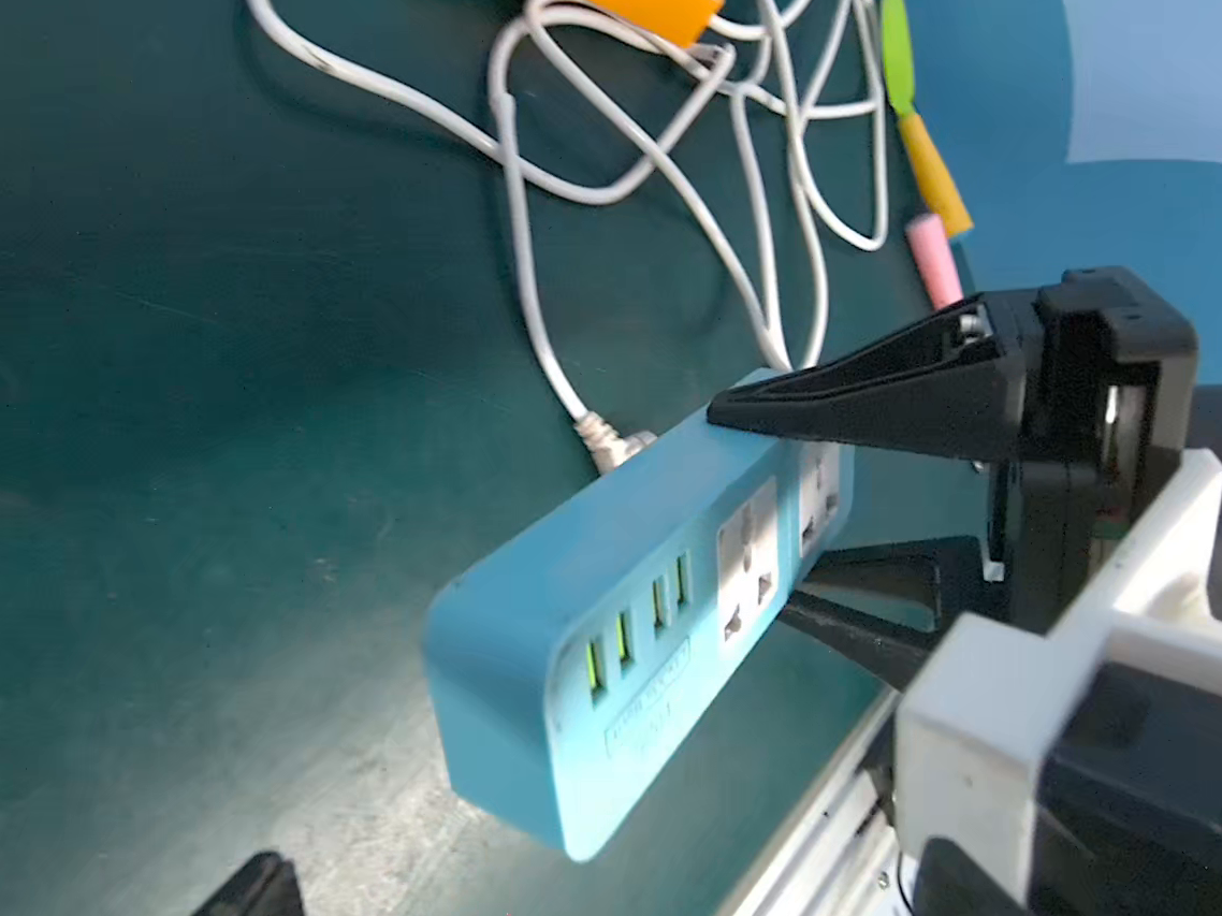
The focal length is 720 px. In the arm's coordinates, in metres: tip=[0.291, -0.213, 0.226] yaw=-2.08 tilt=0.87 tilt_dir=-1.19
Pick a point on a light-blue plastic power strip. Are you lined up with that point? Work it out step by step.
Light-blue plastic power strip: at (585, 642)
Spot straight below the gripper: (432, 767)
Error right in the picture ≈ 0.016 m
Error up in the picture ≈ 0.023 m
Picture right, in the arm's axes = (cos(yaw), sin(yaw)) = (cos(-2.08), sin(-2.08)) = (-0.487, -0.873)
Picture up, in the arm's axes = (-sin(yaw), cos(yaw)) = (0.873, -0.487)
Move = error right × picture right + error up × picture up = 0.016 × (-0.487, -0.873) + 0.023 × (0.873, -0.487) = (0.012, -0.025) m
Target = tip + move = (0.291, -0.213) + (0.012, -0.025) = (0.303, -0.238) m
Distance to move = √(0.012² + (-0.025)²) = 0.028 m
Lined up (within 0.02 m)? 0.028 ≥ 0.02, so no
